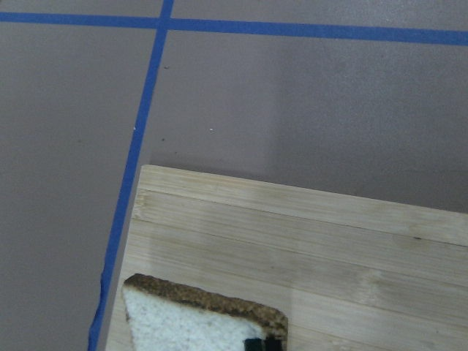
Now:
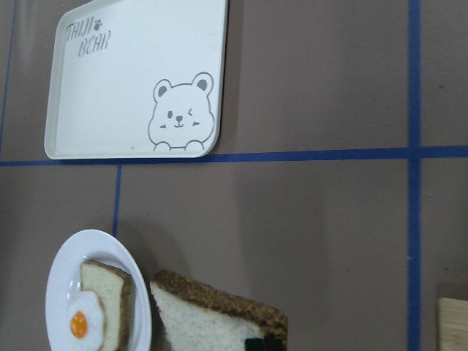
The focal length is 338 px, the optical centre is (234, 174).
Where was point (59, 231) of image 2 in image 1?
out of view
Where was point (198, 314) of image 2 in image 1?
moved
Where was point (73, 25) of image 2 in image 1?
out of view
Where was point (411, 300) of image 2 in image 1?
[127, 171]
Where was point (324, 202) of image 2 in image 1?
[72, 69]
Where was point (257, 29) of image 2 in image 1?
out of view
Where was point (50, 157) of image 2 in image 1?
out of view
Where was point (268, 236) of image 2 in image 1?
[10, 103]
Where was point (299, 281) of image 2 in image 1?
[30, 153]
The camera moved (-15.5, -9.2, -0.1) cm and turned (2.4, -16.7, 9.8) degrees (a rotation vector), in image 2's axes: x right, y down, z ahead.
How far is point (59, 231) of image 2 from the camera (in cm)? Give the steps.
Same point in image 1: out of view, so can't triangulate
Depth by eye: about 58.0 cm
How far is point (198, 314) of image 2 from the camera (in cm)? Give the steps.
Same point in image 1: it moved, so can't triangulate
Depth by eye: about 16.0 cm
